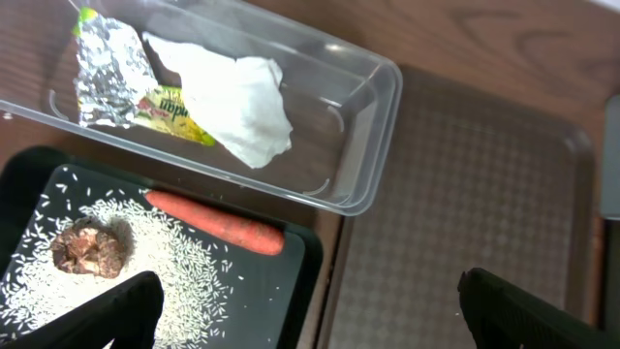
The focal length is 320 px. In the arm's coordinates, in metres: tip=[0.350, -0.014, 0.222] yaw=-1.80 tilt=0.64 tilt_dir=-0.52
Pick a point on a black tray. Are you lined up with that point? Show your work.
Black tray: at (265, 310)
Where the gripper would land if lowered vertically: (266, 244)
Offset right in the picture ≈ 0.003 m
Offset up in the picture ≈ -0.066 m
Picture right, in the arm's axes = (cos(yaw), sin(yaw)) = (cos(-1.80), sin(-1.80)) = (-0.227, -0.974)
Picture up, in the arm's axes = (-sin(yaw), cos(yaw)) = (0.974, -0.227)
Move = offset right * picture right + offset up * picture up = 0.003 * (-0.227, -0.974) + (-0.066) * (0.974, -0.227) = (-0.065, 0.012) m
Goal = tip + move = (0.350, -0.014) + (-0.065, 0.012) = (0.285, -0.002) m
Distance to move = sqrt((-0.065)^2 + 0.012^2) = 0.066 m
Lined up (within 0.02 m)? 0.066 >= 0.02, so no
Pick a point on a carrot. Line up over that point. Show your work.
Carrot: at (239, 231)
Where the gripper would land if lowered vertically: (266, 244)
Offset right in the picture ≈ -0.025 m
Offset up in the picture ≈ 0.012 m
Picture right, in the arm's axes = (cos(yaw), sin(yaw)) = (cos(-1.80), sin(-1.80)) = (-0.227, -0.974)
Picture up, in the arm's axes = (-sin(yaw), cos(yaw)) = (0.974, -0.227)
Move = offset right * picture right + offset up * picture up = -0.025 * (-0.227, -0.974) + 0.012 * (0.974, -0.227) = (0.017, 0.022) m
Goal = tip + move = (0.350, -0.014) + (0.017, 0.022) = (0.367, 0.008) m
Distance to move = sqrt(0.017^2 + 0.022^2) = 0.028 m
Lined up before moving (within 0.02 m)? 0.028 >= 0.02, so no
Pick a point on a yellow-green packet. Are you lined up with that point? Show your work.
Yellow-green packet: at (162, 115)
Where the gripper would land if lowered vertically: (266, 244)
Offset right in the picture ≈ -0.100 m
Offset up in the picture ≈ 0.117 m
Picture right, in the arm's axes = (cos(yaw), sin(yaw)) = (cos(-1.80), sin(-1.80)) = (-0.227, -0.974)
Picture up, in the arm's axes = (-sin(yaw), cos(yaw)) = (0.974, -0.227)
Move = offset right * picture right + offset up * picture up = -0.100 * (-0.227, -0.974) + 0.117 * (0.974, -0.227) = (0.137, 0.071) m
Goal = tip + move = (0.350, -0.014) + (0.137, 0.071) = (0.487, 0.057) m
Distance to move = sqrt(0.137^2 + 0.071^2) = 0.154 m
Lined up (within 0.02 m)? 0.154 >= 0.02, so no
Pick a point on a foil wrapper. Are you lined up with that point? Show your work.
Foil wrapper: at (114, 80)
Where the gripper would land if lowered vertically: (266, 244)
Offset right in the picture ≈ -0.143 m
Offset up in the picture ≈ 0.147 m
Picture right, in the arm's axes = (cos(yaw), sin(yaw)) = (cos(-1.80), sin(-1.80)) = (-0.227, -0.974)
Picture up, in the arm's axes = (-sin(yaw), cos(yaw)) = (0.974, -0.227)
Move = offset right * picture right + offset up * picture up = -0.143 * (-0.227, -0.974) + 0.147 * (0.974, -0.227) = (0.176, 0.106) m
Goal = tip + move = (0.350, -0.014) + (0.176, 0.106) = (0.526, 0.092) m
Distance to move = sqrt(0.176^2 + 0.106^2) = 0.205 m
Lined up (within 0.02 m)? 0.205 >= 0.02, so no
